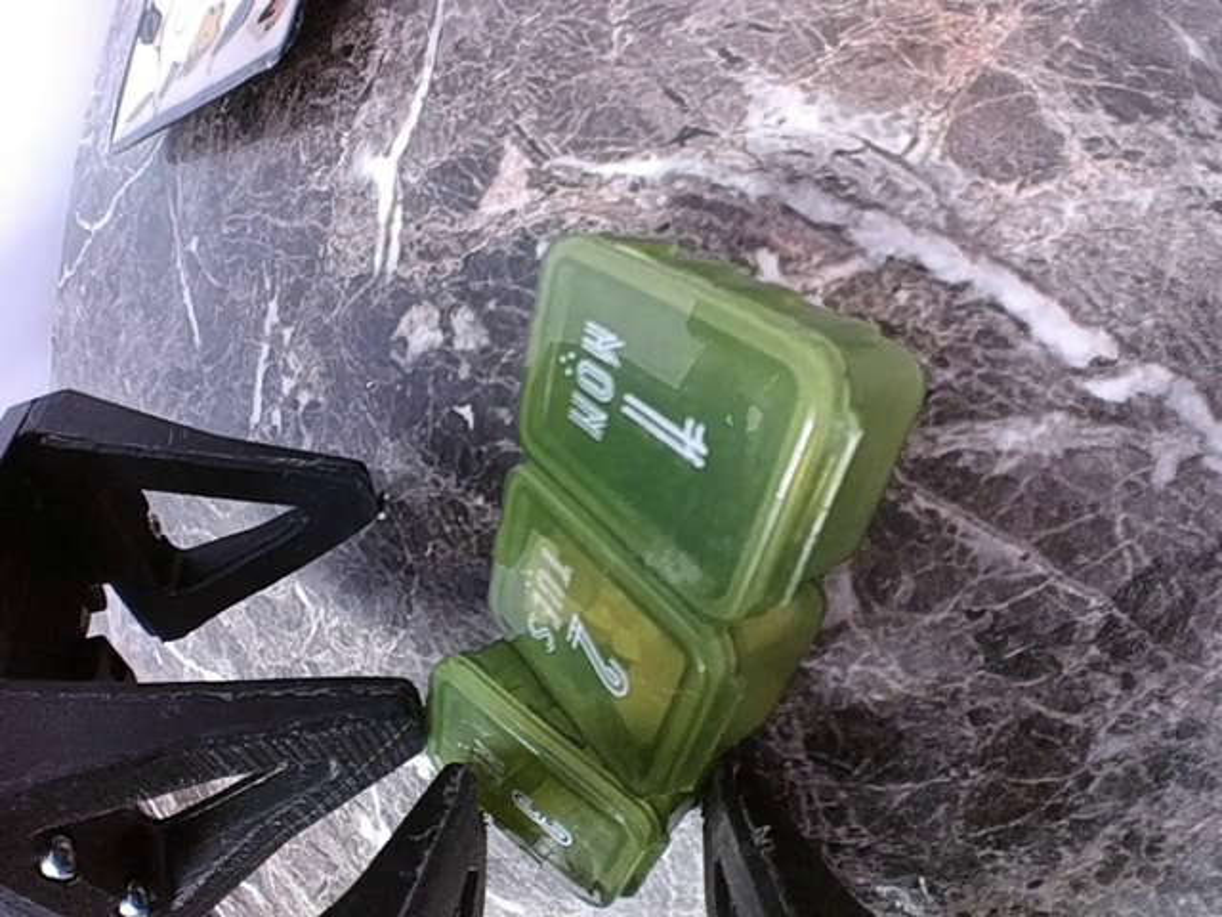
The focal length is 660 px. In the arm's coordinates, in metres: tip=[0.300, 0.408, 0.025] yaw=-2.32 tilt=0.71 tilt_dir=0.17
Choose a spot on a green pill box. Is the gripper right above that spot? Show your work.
Green pill box: at (728, 419)
Spot straight below the gripper: (595, 791)
Offset right in the image ≈ 0.028 m
Offset up in the image ≈ 0.057 m
Image right, in the arm's axes = (cos(yaw), sin(yaw)) = (cos(-2.32), sin(-2.32)) = (-0.681, -0.732)
Image up, in the arm's axes = (-sin(yaw), cos(yaw)) = (0.732, -0.681)
Move = offset right * image right + offset up * image up = 0.028 * (-0.681, -0.732) + 0.057 * (0.732, -0.681) = (0.023, -0.059) m
Goal = tip + move = (0.300, 0.408) + (0.023, -0.059) = (0.323, 0.349) m
Distance to move = sqrt(0.023^2 + (-0.059)^2) = 0.063 m
Lined up (within 0.02 m)? 0.063 >= 0.02, so no
